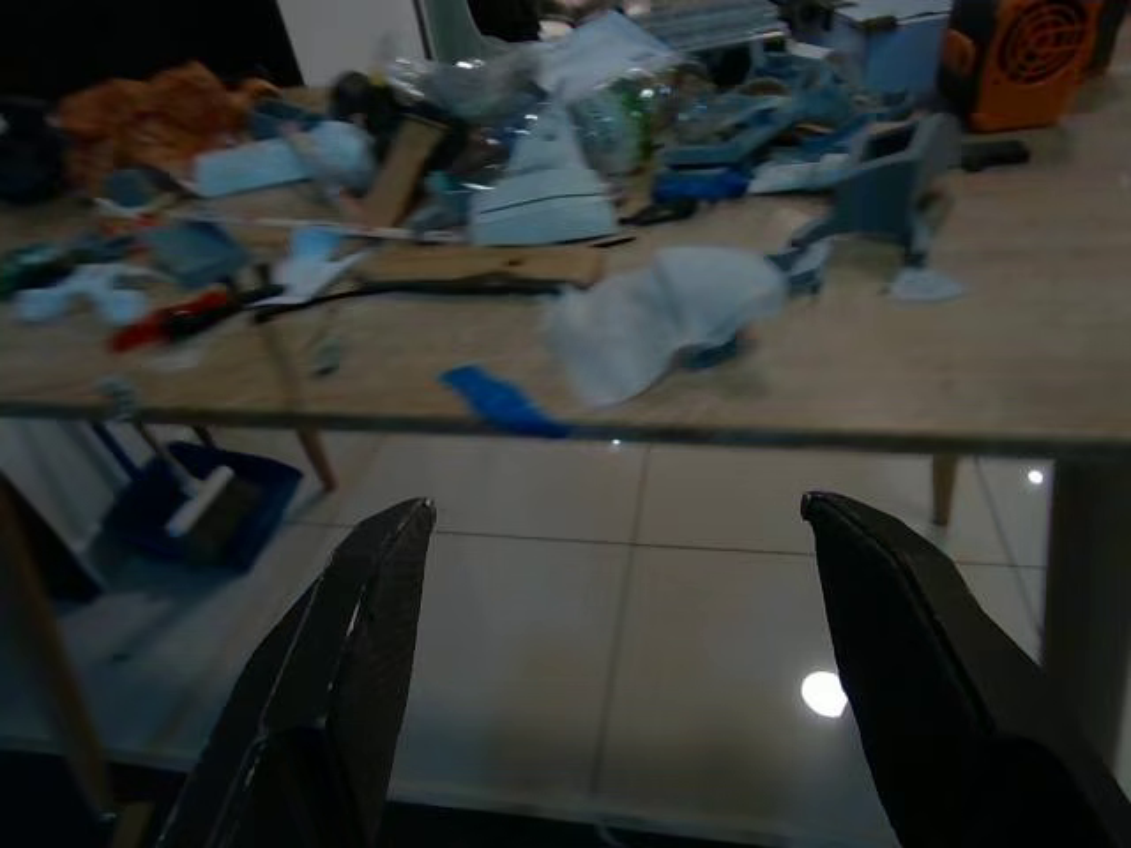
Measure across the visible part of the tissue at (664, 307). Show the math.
True span: about 9.9 cm
Opposite edges: (562, 365), (761, 254)
Apparent span = sqrt((761 - 562)^2 + (365 - 254)^2) = 228 px
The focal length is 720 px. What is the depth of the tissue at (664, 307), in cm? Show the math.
Distance = focal length * true span / apparent span = 720 * 9.9 / 228 = 31.3 cm
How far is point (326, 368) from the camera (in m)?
0.339
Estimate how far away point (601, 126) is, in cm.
44.6
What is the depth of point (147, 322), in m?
0.401
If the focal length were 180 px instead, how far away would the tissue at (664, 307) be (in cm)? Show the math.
Distance = focal length * true span / apparent span = 180 * 9.9 / 228 = 7.8 cm
